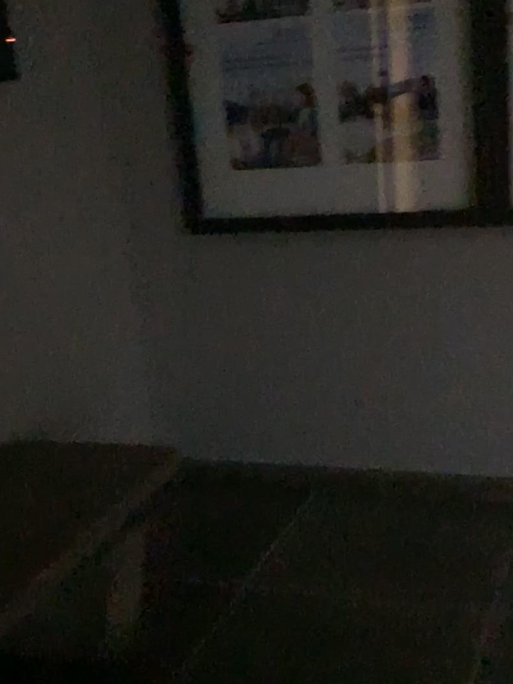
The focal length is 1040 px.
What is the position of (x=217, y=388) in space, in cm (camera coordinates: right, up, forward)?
(-13, -15, 351)

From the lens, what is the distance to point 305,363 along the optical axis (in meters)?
3.37

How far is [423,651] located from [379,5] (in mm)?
1766

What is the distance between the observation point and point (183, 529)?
3.23 m

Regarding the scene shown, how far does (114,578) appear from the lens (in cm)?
292

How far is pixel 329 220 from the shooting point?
10.3ft

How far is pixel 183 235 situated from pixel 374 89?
0.80 meters

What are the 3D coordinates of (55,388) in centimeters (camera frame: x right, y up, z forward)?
(-61, -14, 319)

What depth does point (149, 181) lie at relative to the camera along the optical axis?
11.0ft

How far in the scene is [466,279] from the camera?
10.1 feet

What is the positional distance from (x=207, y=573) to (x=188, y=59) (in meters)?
1.54

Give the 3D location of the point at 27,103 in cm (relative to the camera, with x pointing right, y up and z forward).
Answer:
(-67, 70, 307)

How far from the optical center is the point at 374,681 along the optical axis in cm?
237

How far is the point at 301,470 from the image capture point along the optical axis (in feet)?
11.4

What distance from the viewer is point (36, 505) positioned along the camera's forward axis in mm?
2398
